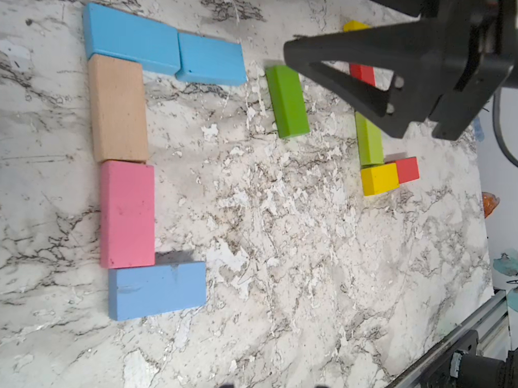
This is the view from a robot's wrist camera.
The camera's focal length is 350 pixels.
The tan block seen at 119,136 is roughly 32 mm across.
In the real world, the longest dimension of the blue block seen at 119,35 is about 59 mm.
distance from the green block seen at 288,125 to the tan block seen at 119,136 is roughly 149 mm
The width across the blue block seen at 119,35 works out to 30 mm.
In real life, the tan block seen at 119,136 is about 60 mm long.
